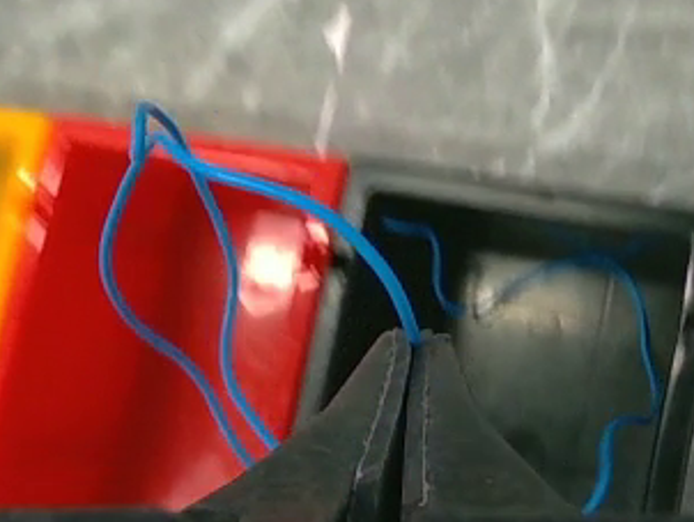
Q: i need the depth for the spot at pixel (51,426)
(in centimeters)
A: Maybe 35.7 cm.
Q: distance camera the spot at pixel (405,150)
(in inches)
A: The spot at pixel (405,150) sits about 14.7 in away.
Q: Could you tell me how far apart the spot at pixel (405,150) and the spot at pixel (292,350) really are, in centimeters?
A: Straight line: 11.8 cm.
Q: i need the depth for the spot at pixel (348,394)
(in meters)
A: The spot at pixel (348,394) sits about 0.114 m away.
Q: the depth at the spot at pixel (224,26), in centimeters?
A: Estimated at 41.6 cm.
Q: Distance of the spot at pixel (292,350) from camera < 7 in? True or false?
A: False
